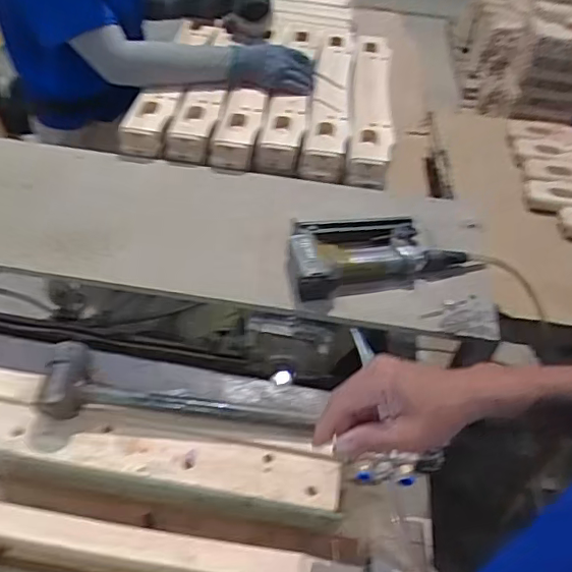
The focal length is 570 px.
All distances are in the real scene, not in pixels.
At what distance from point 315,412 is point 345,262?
201mm

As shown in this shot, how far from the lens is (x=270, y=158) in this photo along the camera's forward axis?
91.4 cm

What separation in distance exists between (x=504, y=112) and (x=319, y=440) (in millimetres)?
2202

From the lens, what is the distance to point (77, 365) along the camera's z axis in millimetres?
636

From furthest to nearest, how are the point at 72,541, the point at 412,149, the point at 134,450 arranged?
the point at 412,149
the point at 134,450
the point at 72,541

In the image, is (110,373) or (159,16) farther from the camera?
(159,16)

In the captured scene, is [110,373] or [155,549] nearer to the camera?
[155,549]

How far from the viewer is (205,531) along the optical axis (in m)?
0.646

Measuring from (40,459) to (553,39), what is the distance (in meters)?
2.191

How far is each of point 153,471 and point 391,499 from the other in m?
0.277

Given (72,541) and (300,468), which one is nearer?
(72,541)

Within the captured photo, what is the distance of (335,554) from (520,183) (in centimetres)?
81.3

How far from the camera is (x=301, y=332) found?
2.394ft

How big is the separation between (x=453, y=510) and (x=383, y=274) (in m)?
0.917

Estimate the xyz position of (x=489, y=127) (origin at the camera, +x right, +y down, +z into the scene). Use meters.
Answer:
(0.454, -0.354, 1.276)

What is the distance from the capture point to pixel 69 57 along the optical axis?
1.038m

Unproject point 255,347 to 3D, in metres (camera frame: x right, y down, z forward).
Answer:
(-0.039, 0.080, 0.738)

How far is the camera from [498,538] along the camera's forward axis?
137.6 centimetres

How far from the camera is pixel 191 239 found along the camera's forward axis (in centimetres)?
78.5

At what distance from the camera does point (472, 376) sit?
1.665 ft

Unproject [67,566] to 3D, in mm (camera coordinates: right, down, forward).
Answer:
(-232, 298, 606)

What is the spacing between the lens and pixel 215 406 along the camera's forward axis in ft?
2.115

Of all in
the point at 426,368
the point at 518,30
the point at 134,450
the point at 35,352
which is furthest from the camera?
the point at 518,30
